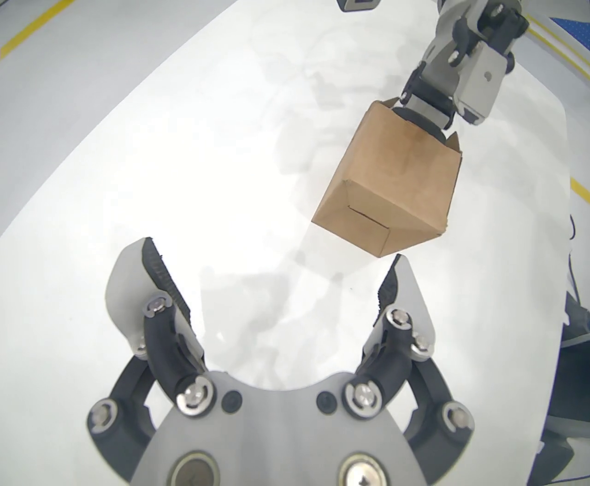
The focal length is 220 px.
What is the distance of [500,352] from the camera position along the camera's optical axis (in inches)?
8.79

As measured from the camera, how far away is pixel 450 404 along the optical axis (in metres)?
0.06

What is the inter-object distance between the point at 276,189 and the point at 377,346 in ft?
0.59

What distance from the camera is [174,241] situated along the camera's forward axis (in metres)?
0.20

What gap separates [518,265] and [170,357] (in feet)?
1.25

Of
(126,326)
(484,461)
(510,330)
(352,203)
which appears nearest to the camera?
(126,326)

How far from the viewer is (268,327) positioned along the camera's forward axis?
0.19 m

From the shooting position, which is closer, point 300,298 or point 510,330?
point 300,298

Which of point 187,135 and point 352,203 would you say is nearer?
point 352,203

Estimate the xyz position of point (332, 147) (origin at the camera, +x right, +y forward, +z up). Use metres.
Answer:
(0.057, 0.250, 0.113)

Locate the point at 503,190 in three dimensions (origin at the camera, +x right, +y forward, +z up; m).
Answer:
(0.303, 0.284, 0.077)

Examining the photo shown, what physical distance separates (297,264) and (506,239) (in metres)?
0.28

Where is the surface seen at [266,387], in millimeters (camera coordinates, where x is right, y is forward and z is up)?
(-13, 177, -115)

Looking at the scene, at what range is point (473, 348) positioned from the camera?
21.9 centimetres

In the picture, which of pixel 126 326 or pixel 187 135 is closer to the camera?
pixel 126 326

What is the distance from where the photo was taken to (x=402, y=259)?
0.364 ft

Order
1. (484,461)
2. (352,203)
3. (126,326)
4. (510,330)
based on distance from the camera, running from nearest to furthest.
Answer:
(126,326) → (352,203) → (484,461) → (510,330)

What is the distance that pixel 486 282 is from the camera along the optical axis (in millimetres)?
243

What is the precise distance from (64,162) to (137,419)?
24.6 cm

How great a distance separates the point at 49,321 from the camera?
6.31 inches

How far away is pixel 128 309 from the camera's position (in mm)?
75

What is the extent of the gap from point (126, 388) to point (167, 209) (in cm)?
16.2

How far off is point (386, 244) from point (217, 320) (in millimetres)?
161
